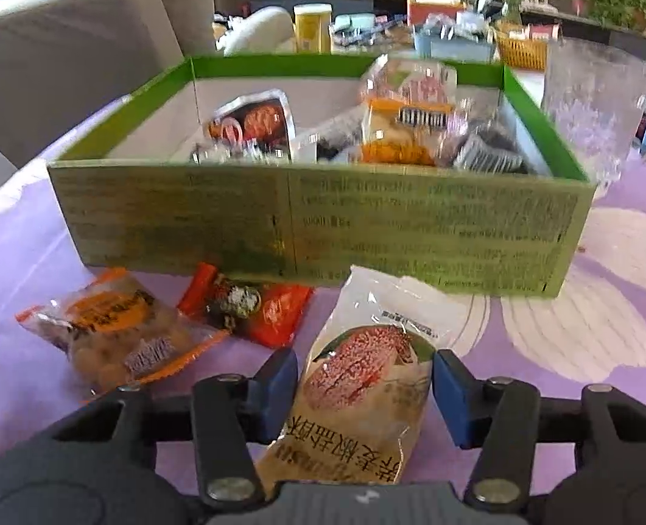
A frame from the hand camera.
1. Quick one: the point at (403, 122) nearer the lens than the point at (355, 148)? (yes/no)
Yes
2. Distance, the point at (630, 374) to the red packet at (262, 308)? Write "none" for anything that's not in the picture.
Roughly 17.5 centimeters
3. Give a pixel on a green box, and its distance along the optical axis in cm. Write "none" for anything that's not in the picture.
(323, 223), 20.1 centimeters
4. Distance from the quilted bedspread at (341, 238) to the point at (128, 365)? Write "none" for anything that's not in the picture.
none
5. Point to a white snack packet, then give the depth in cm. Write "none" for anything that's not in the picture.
(365, 363), 12.8 centimeters
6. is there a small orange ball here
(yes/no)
No
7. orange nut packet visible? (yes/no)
Yes
